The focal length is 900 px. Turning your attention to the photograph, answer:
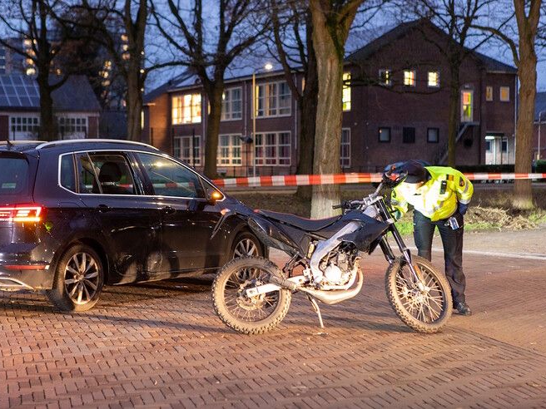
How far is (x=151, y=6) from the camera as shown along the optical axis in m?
33.3

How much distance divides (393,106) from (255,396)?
157 ft

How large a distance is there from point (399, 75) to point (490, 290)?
41483 mm

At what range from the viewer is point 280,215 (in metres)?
7.96

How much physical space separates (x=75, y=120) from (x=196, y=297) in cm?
6973

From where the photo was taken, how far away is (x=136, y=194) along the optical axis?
9.63 meters

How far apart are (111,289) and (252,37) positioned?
20830 millimetres

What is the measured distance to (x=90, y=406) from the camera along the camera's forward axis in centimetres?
567

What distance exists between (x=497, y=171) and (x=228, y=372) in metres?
47.5

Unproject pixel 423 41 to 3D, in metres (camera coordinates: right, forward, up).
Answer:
(8.62, 52.00, 9.38)

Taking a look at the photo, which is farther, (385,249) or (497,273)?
(497,273)

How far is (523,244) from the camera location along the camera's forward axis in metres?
15.5

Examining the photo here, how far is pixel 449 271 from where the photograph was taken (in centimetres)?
887

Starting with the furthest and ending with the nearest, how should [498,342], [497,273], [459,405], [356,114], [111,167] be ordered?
[356,114] > [497,273] > [111,167] > [498,342] > [459,405]

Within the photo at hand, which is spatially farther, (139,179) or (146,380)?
(139,179)

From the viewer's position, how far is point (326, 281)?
26.1 feet

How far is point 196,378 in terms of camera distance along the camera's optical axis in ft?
21.0

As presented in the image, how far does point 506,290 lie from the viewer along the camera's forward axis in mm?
10515

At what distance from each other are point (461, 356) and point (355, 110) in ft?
150

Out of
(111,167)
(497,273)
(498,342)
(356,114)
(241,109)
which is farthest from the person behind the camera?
(241,109)

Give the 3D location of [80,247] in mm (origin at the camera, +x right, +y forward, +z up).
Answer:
(-1905, 8925, -424)

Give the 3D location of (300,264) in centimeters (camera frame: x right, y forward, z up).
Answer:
(24, 812, -54)

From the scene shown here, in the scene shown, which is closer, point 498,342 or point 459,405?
point 459,405
